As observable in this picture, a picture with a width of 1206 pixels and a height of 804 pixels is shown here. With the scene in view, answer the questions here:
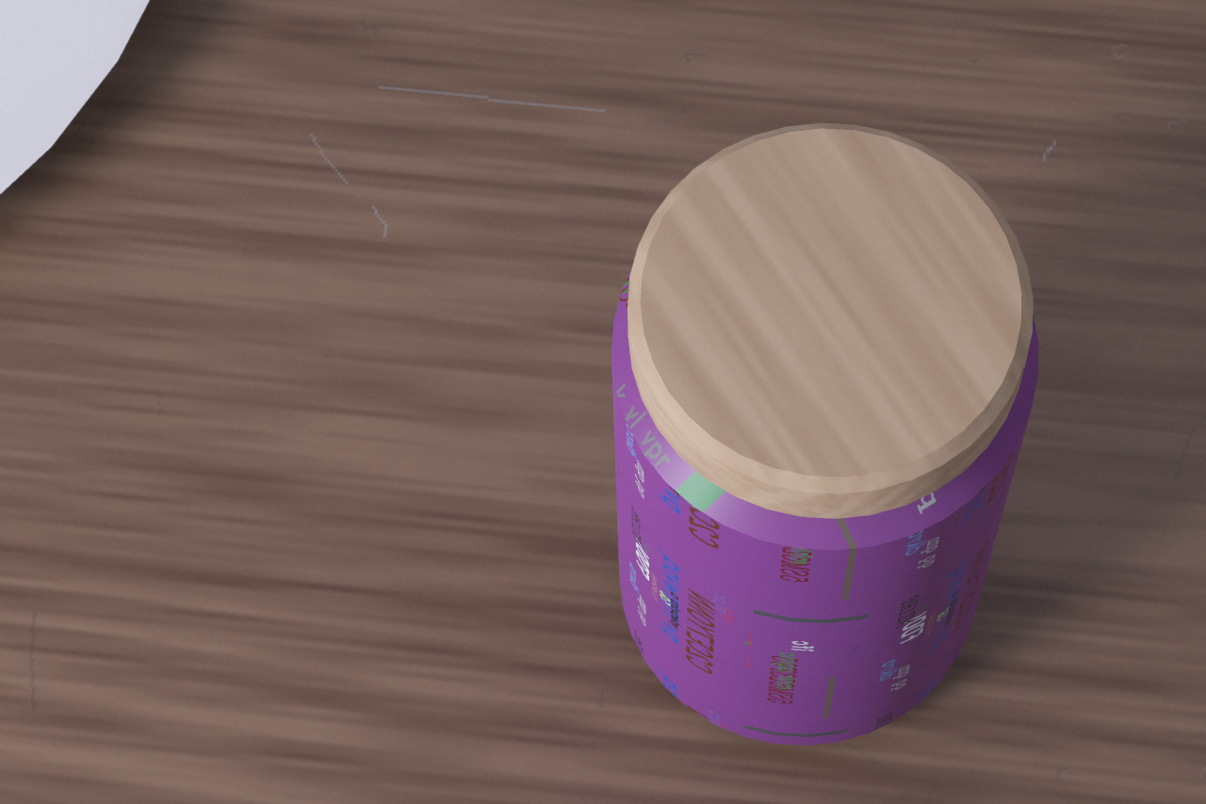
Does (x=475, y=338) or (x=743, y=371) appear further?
(x=475, y=338)

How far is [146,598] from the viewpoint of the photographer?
642 millimetres

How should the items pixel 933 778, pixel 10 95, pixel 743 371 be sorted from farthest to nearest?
pixel 10 95, pixel 933 778, pixel 743 371

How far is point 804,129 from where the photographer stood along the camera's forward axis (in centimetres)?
52.7

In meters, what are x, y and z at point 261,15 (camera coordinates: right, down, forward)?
(-0.071, -0.081, 0.690)

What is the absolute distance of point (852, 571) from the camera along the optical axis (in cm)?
53.1

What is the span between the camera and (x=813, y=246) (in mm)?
519

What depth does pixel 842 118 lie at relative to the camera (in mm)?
679

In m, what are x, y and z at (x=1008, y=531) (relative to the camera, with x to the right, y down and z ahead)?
(0.079, 0.025, 0.645)

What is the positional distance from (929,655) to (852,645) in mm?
34

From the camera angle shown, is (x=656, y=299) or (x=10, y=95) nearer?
(x=656, y=299)

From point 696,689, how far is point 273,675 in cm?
8.4

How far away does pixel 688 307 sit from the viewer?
1.690ft

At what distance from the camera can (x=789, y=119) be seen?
67.9 centimetres

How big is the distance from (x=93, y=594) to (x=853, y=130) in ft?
0.652

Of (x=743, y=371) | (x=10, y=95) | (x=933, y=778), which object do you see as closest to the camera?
(x=743, y=371)

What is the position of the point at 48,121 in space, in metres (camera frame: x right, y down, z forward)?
(-0.111, -0.056, 0.661)

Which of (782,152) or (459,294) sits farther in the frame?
(459,294)

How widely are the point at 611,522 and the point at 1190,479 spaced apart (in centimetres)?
11.4

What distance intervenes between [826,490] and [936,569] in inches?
1.91

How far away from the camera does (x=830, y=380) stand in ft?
1.673

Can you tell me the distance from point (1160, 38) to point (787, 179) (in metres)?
0.188

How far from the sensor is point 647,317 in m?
0.514
